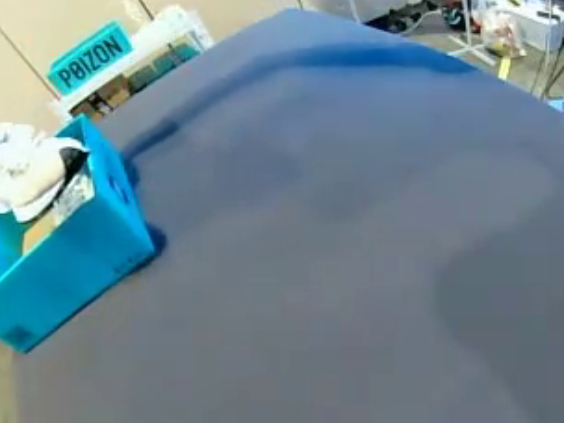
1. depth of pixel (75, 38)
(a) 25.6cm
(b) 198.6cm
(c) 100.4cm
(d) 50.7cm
b
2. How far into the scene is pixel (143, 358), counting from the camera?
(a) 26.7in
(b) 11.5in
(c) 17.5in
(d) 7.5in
c
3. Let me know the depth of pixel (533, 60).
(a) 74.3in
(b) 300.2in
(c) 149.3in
a
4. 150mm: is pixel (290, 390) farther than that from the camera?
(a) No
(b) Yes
b
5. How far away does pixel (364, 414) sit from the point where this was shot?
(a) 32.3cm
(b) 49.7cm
a
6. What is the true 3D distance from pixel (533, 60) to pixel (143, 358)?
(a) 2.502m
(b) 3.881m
a
